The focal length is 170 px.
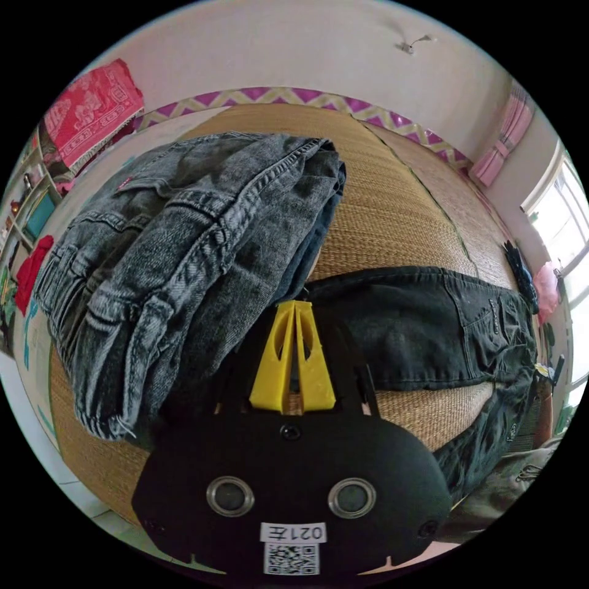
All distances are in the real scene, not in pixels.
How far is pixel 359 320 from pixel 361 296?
1.51 inches

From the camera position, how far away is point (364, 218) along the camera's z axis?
0.34 meters

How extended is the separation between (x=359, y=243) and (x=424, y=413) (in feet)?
1.09

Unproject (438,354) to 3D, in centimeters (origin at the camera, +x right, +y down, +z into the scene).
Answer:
(24.5, 9.4, 23.0)

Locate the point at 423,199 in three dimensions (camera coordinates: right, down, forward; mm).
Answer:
(448, -356, 451)

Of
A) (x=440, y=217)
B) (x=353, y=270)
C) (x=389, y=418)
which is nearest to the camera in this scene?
(x=389, y=418)

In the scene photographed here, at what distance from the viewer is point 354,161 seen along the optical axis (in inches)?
18.37

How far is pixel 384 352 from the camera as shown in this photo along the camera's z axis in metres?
0.22

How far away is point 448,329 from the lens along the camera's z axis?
245 millimetres

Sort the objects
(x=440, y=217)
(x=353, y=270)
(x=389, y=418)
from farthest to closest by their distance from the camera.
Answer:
(x=440, y=217)
(x=353, y=270)
(x=389, y=418)

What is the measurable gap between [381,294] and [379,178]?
45.2 centimetres

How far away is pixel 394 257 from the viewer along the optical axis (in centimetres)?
31.2

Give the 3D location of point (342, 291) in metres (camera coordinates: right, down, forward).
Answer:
(0.066, -0.012, 0.249)

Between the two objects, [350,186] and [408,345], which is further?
[350,186]

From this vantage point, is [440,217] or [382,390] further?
[440,217]

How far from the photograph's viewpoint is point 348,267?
11.27 inches

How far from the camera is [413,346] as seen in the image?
0.749 ft

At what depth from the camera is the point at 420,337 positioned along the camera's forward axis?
234mm

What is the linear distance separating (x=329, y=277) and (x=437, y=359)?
0.23m

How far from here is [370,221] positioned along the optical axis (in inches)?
13.55

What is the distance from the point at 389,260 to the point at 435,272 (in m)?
0.10

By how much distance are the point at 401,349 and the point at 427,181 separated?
2.796 feet
